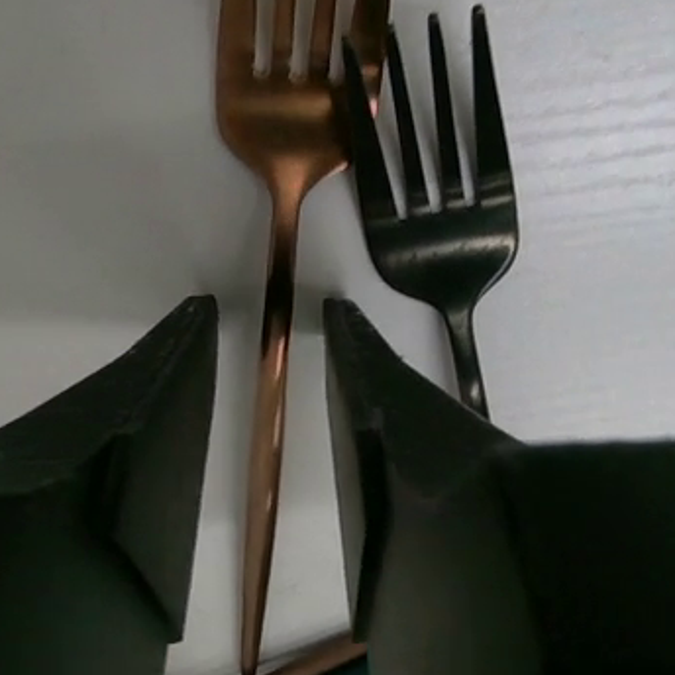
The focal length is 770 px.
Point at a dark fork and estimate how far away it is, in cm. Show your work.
Location: (442, 254)
Endpoints: (366, 232), (515, 207)
Size in pixels = √((515 − 366)² + (232 − 207)²) = 151 px
True size ≈ 2.6 cm
Depth = focal length × true size ÷ size in pixels = 770 × 2.6 ÷ 151 = 13.3 cm
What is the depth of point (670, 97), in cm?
12.4
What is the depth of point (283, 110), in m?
0.126
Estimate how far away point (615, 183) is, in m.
0.132
